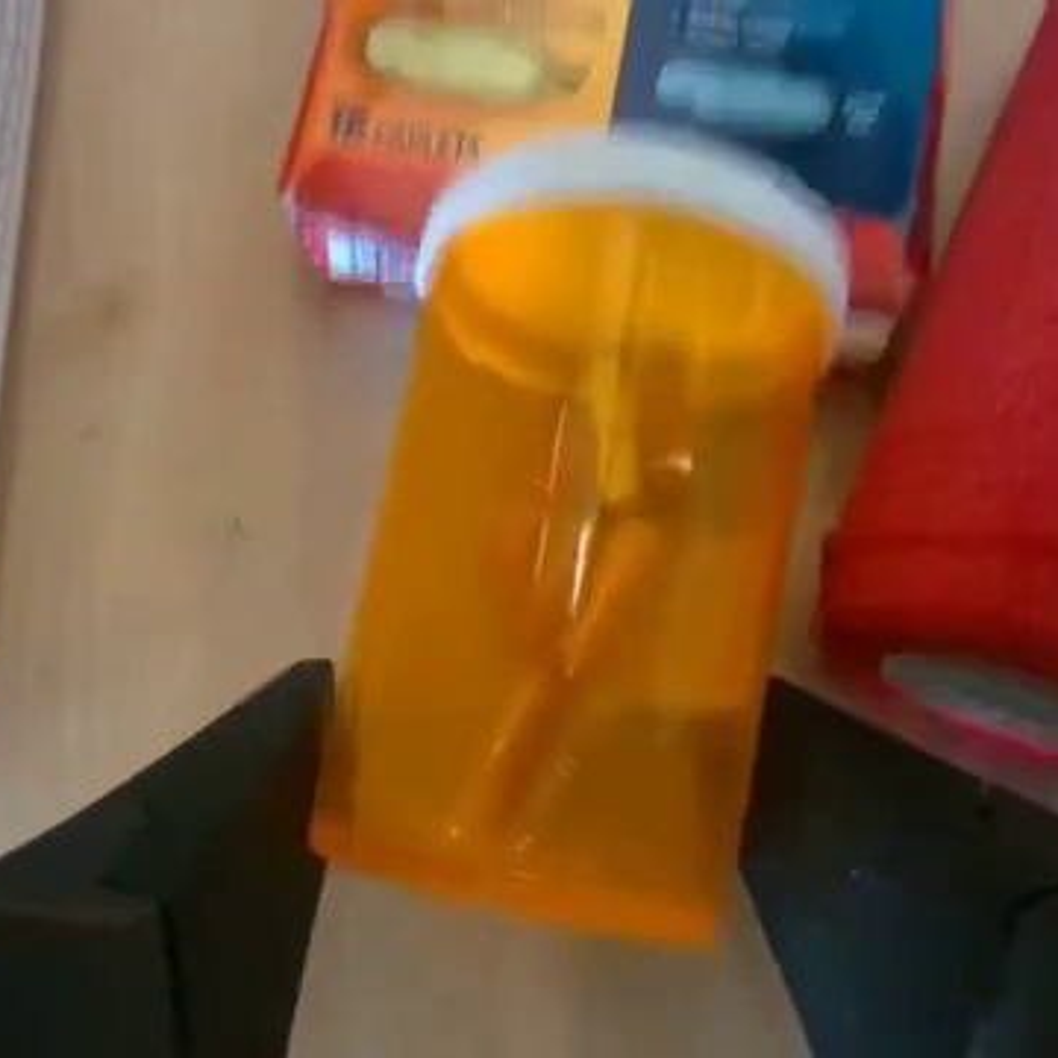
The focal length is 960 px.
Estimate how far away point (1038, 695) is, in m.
0.089
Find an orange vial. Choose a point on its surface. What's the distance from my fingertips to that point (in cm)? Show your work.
Where the fingertips would meet: at (528, 704), depth ≈ 11.0 cm
Orange vial: at (580, 559), depth ≈ 8.7 cm
Ahead = object depth - fingertip depth = 8.7 - 11.0 = -2.3 cm
Right of the fingertips ≈ 0.3 cm
Down from the fingertips ≈ -1.7 cm
Straight-line distance = sqrt(ahead^2 + right^2 + down^2) = sqrt((-2.3)^2 + 0.3^2 + (-1.7)^2) = 2.9 cm
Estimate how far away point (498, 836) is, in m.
0.083
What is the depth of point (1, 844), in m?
0.110
